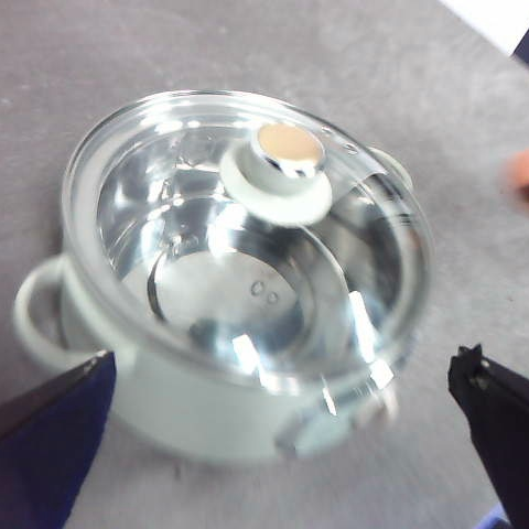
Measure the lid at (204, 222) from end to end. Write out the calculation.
True span ≈ 23.4 cm
Edges: (66, 174), (422, 299)
Span in pixels = sqrt((422 - 66)^2 + (299 - 174)^2) = 377 px
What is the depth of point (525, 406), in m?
0.100
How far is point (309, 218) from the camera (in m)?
0.283
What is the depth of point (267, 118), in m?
0.376
